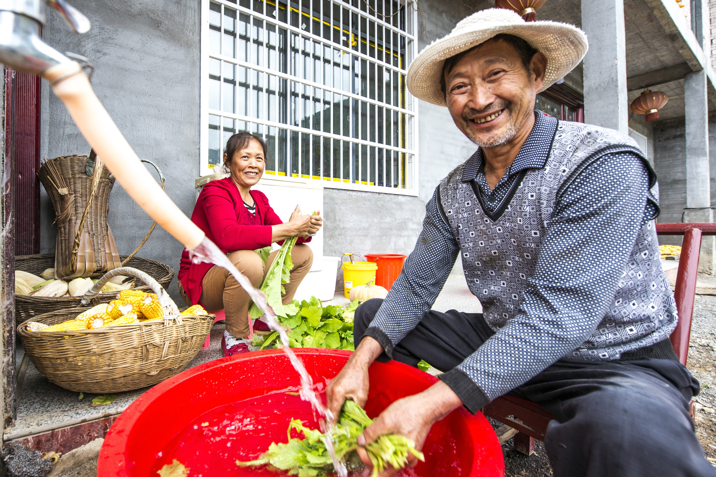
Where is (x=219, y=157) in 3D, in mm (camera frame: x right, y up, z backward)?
(-1465, 856, -3781)

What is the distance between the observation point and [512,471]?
145 cm

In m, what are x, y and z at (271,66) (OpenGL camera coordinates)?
(-1.02, 2.01, -4.20)

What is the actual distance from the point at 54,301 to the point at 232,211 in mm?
1076

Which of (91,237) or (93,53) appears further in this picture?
(93,53)

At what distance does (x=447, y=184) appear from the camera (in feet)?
5.12

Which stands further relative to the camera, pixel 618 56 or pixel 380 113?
pixel 380 113

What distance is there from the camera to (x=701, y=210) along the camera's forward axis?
7539 mm

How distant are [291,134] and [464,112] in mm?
3275

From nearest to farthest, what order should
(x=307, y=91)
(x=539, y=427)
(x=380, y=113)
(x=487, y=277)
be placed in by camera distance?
(x=539, y=427) < (x=487, y=277) < (x=307, y=91) < (x=380, y=113)

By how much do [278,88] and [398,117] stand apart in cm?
196

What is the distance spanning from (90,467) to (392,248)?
4.20 m

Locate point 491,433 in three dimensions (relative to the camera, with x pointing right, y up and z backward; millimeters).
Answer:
(340, -495, -910)

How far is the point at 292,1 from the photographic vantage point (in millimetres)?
4285

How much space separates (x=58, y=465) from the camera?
1386mm

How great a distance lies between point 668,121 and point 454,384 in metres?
16.1

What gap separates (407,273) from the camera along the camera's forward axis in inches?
60.0

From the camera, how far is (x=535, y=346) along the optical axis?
3.13ft

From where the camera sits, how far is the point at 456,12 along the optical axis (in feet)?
19.5

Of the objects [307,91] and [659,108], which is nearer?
[307,91]

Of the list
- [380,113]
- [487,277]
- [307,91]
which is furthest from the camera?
[380,113]

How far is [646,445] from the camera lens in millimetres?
744

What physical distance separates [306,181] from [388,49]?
2937 mm
